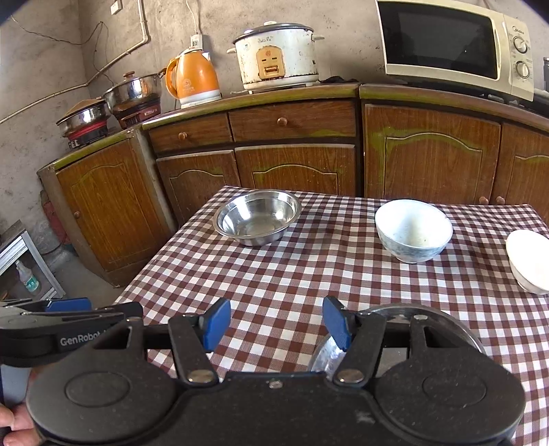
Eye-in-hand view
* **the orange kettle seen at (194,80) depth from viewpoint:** 760 millimeters
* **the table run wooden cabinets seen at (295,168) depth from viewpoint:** 708 millimeters
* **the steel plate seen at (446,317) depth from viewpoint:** 242 millimeters
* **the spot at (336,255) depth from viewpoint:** 413 millimeters
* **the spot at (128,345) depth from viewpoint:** 66 millimeters
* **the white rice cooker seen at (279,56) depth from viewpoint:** 616 millimeters
